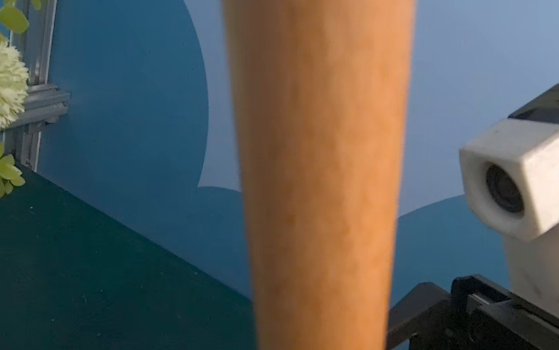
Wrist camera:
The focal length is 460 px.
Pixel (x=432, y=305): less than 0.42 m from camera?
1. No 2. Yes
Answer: 2.
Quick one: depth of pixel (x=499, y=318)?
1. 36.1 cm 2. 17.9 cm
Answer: 2.
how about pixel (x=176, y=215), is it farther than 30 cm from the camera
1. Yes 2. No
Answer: 1.
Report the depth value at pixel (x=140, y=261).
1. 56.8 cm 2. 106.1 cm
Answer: 1.
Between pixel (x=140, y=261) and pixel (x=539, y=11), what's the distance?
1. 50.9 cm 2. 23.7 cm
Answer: 1.
